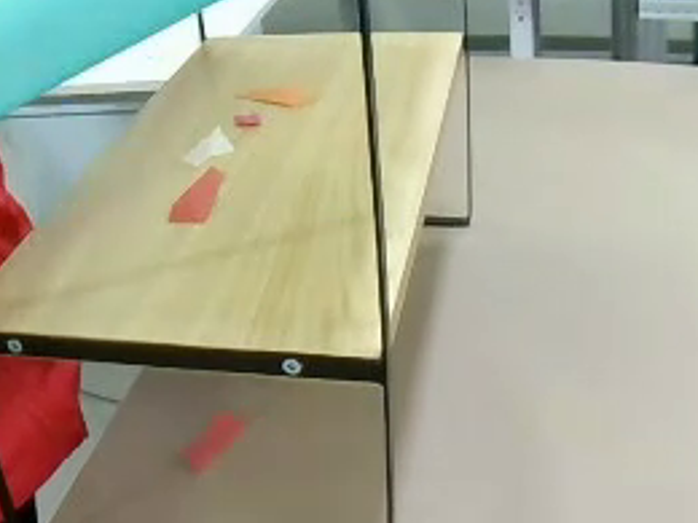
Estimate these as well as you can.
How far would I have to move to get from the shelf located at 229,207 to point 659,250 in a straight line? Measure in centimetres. 39.3 centimetres
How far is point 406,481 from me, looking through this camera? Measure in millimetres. 545 millimetres
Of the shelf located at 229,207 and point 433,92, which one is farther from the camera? Point 433,92
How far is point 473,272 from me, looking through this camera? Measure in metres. 0.730 metres
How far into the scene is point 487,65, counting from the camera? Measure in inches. 43.6 inches
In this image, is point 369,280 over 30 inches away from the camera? No
